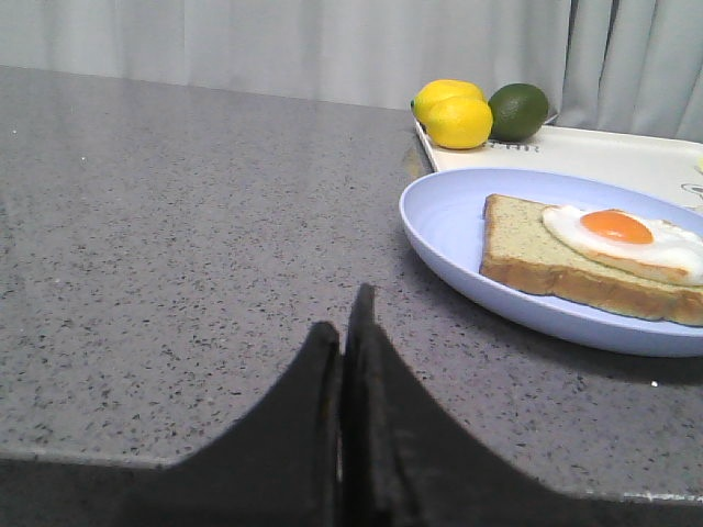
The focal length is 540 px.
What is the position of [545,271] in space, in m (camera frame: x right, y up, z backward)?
(0.107, -0.018, -0.299)

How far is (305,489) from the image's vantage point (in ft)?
0.19

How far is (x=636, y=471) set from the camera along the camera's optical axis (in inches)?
7.91

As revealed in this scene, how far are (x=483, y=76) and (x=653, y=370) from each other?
22.66 inches

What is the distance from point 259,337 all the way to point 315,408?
0.579ft

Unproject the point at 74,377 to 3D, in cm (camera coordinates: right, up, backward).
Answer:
(-11.1, -5.5, -21.7)

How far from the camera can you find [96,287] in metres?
0.28

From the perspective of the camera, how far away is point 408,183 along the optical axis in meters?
0.48

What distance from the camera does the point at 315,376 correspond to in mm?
94

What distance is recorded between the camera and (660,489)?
195 millimetres

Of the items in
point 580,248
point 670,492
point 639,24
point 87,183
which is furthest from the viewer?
point 639,24

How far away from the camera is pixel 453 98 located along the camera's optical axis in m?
0.57

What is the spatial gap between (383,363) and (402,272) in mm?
227

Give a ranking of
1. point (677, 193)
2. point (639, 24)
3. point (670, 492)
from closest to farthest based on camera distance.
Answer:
point (670, 492) → point (677, 193) → point (639, 24)

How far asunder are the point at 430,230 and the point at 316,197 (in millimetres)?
103

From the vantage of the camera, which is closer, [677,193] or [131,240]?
[131,240]

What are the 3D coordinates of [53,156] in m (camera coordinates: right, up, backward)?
(-0.245, 0.068, -0.445)

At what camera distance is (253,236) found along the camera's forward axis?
0.35m

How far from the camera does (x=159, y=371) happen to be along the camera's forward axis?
0.22 metres

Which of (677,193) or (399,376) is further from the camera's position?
(677,193)

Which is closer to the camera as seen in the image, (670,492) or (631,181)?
(670,492)

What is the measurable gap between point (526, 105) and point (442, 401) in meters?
0.47

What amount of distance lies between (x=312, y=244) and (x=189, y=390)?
14.7 cm
